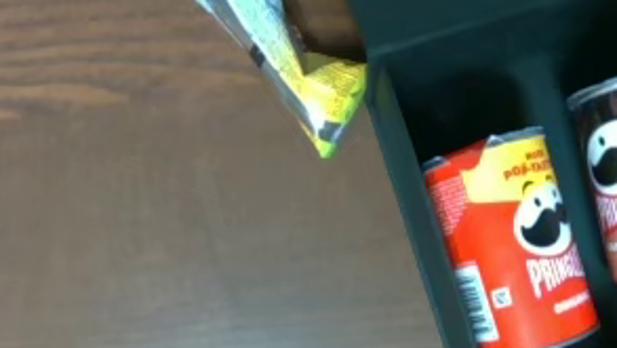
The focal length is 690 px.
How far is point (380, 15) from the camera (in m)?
0.31
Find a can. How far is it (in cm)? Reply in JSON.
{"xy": [495, 195], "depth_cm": 31.1}
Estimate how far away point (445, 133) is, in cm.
37.7
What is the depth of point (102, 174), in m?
0.38
